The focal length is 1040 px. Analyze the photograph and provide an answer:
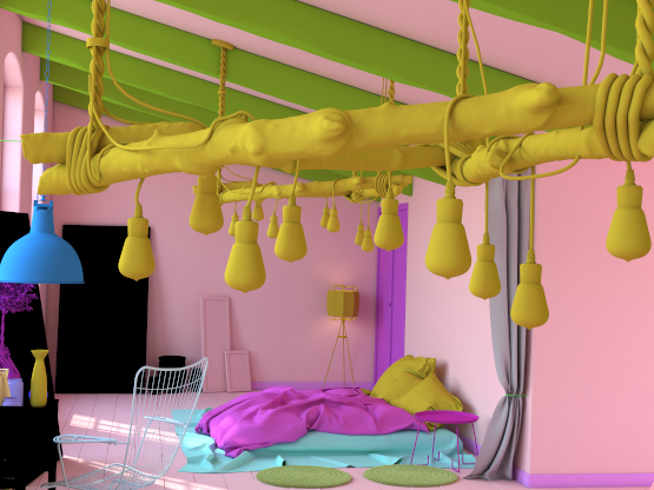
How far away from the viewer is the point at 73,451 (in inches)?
385

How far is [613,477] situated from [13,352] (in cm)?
512

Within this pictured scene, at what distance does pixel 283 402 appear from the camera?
422 inches

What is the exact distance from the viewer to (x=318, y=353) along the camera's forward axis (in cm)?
1457

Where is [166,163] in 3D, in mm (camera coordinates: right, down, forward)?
(-415, -212, 2710)

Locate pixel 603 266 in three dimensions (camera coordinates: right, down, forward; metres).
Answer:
(2.36, 0.19, 8.89)

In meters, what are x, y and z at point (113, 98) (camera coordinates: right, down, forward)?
(-2.50, -1.72, 12.27)

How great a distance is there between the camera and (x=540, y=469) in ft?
28.8

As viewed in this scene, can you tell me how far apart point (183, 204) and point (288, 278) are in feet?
5.79

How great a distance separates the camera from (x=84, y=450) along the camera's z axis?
32.3ft

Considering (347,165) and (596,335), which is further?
(596,335)

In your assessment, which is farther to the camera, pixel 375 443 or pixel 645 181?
pixel 375 443

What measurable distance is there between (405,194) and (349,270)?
2034mm

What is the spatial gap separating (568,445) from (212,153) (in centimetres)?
695

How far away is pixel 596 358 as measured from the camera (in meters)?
8.88

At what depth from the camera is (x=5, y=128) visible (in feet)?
34.8

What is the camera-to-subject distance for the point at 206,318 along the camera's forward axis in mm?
14131

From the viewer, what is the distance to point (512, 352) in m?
8.83

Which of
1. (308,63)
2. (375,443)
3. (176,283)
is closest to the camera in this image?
(308,63)

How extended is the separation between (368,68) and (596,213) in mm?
3005

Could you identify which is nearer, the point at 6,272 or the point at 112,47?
the point at 6,272

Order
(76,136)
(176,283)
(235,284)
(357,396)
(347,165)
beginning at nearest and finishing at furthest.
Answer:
(235,284) → (76,136) → (347,165) → (357,396) → (176,283)

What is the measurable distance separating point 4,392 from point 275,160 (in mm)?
4494
